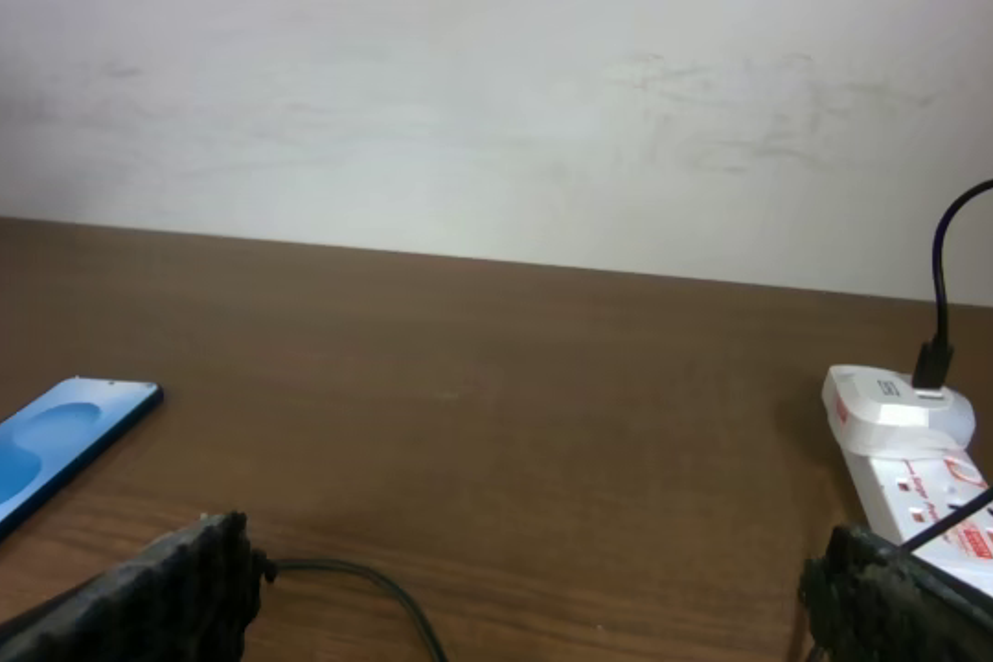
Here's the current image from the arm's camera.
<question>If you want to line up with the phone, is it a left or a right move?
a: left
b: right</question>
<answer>a</answer>
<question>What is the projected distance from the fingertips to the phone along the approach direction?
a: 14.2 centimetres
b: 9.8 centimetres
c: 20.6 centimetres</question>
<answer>c</answer>
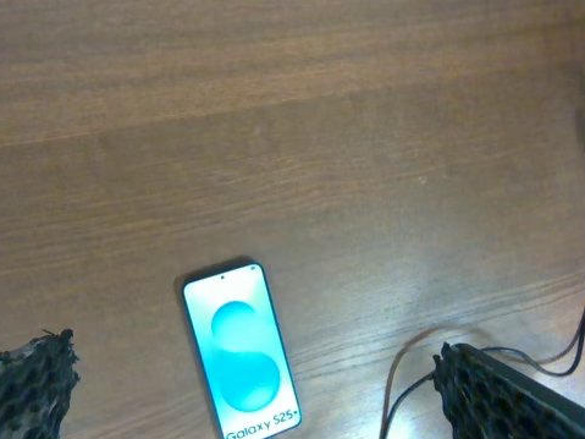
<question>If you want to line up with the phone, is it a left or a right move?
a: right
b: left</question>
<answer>b</answer>
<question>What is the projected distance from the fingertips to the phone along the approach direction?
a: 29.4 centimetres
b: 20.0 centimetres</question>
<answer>b</answer>
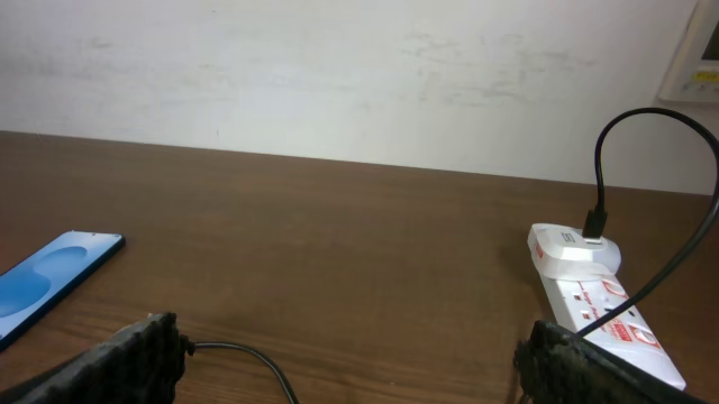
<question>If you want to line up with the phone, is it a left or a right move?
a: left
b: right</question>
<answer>a</answer>
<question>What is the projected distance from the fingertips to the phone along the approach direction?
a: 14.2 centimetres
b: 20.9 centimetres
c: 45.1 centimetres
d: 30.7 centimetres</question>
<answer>b</answer>
